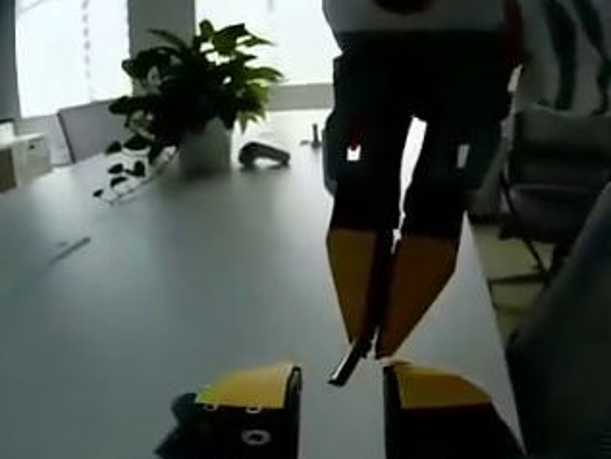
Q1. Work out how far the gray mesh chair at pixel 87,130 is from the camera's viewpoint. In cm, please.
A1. About 152.6 cm.

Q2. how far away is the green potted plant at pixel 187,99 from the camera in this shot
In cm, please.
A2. About 85.7 cm.

